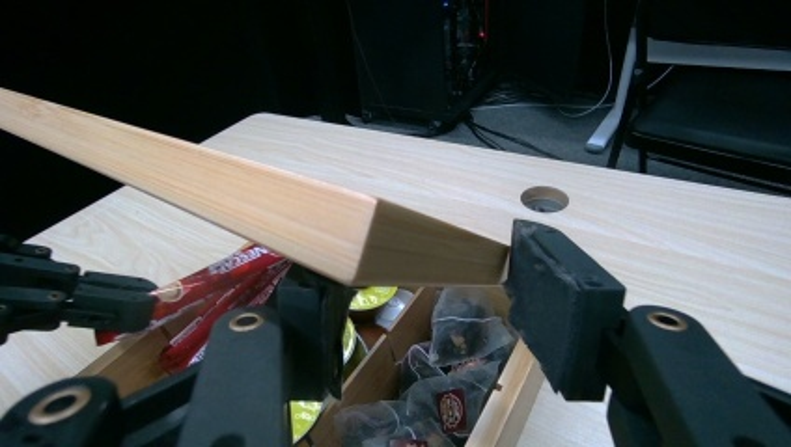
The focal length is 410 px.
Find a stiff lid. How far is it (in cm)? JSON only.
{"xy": [213, 200], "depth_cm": 7.3}
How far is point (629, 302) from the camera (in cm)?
32.2
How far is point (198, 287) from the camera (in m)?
0.254
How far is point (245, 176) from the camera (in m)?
0.070
